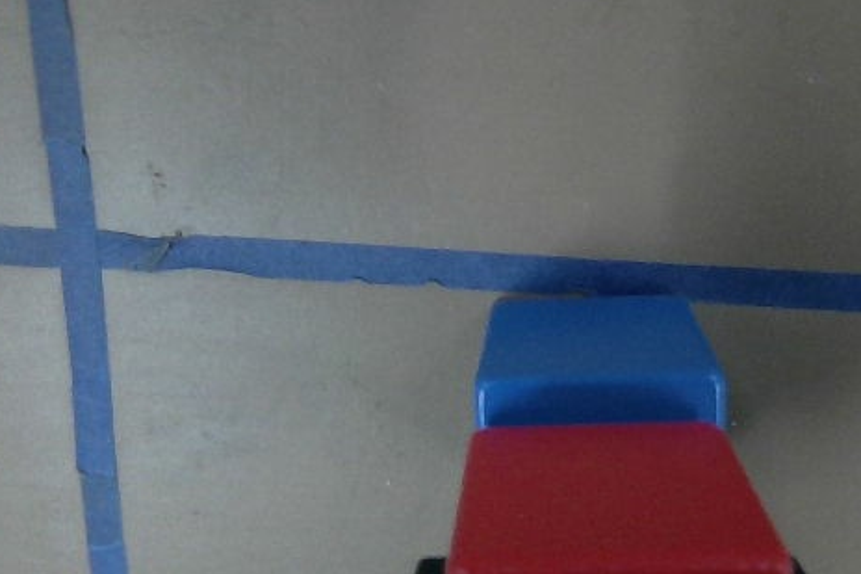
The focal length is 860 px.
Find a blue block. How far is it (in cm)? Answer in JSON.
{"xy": [565, 361], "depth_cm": 17.6}
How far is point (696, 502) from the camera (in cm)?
13.7
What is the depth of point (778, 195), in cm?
20.7
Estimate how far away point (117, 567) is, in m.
0.239
